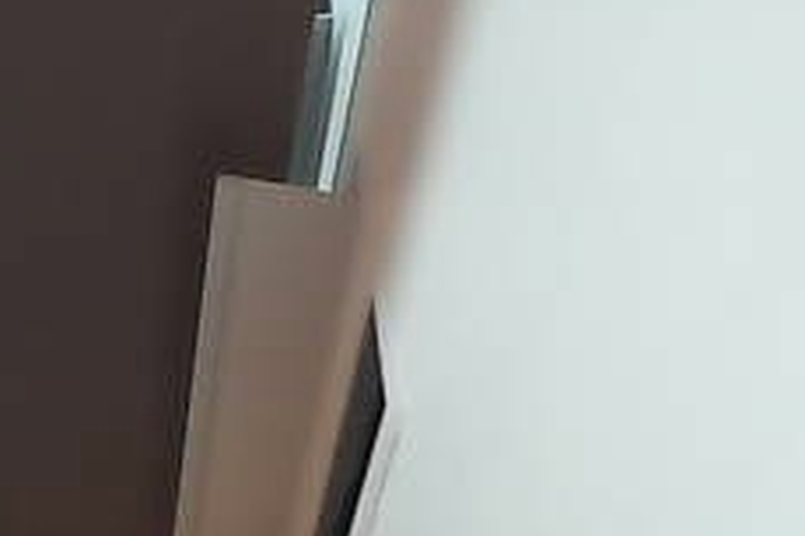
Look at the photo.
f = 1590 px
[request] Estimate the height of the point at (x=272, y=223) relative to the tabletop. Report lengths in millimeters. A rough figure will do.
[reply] It's 33 mm up.
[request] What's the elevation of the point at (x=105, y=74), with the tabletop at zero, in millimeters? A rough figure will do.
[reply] Its height is 93 mm.
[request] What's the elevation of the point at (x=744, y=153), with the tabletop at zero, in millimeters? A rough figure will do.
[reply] It's 0 mm up.
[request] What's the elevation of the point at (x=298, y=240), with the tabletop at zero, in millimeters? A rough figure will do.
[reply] It's 22 mm up.
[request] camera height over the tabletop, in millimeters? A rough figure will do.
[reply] It's 104 mm up.
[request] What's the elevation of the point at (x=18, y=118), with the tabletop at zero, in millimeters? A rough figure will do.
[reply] Its height is 124 mm.
